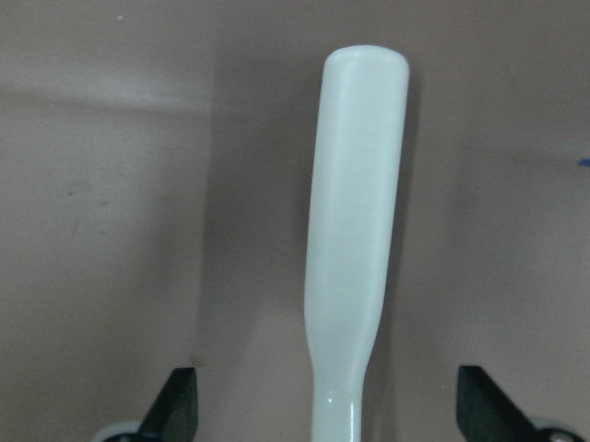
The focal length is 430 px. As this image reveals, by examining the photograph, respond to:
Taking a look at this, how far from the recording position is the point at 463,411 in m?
0.14

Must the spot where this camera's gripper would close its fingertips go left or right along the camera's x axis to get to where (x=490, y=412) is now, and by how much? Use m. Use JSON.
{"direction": "right", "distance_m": 0.042}

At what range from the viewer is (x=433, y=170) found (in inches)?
8.97

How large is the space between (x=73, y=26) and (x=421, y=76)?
7.06 inches

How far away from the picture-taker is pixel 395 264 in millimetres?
232

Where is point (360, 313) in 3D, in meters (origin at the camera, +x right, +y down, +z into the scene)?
(0.029, 0.042, 0.198)

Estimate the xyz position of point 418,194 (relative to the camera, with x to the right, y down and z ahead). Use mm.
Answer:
(65, -15, 229)

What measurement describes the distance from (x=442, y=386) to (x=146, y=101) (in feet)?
0.73

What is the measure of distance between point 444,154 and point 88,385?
0.23 meters

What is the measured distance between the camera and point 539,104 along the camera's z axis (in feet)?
0.74

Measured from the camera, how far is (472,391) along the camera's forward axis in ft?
0.44

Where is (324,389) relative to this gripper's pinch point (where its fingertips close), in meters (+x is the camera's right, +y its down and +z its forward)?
(0.000, 0.021, 0.042)

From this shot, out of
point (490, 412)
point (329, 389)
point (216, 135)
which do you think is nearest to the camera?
point (490, 412)

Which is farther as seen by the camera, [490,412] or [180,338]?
[180,338]

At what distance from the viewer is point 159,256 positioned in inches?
8.98

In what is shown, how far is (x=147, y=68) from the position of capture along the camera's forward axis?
8.59 inches

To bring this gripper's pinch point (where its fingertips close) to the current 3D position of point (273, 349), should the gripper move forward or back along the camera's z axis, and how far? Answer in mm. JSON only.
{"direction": "forward", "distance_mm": 75}

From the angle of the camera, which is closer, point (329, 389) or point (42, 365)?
point (329, 389)

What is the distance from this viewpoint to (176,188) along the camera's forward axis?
0.23 m

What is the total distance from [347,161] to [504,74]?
0.10 m

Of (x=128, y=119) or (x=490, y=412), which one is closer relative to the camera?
(x=490, y=412)

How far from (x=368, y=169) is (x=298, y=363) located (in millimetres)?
115

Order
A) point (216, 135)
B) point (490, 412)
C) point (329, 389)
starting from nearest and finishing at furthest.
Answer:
point (490, 412) → point (329, 389) → point (216, 135)

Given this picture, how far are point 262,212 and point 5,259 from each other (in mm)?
139

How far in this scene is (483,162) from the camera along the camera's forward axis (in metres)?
0.23

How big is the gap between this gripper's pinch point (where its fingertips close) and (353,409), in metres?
0.06

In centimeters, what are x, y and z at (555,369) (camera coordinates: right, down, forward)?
(14.6, 8.3, 24.1)
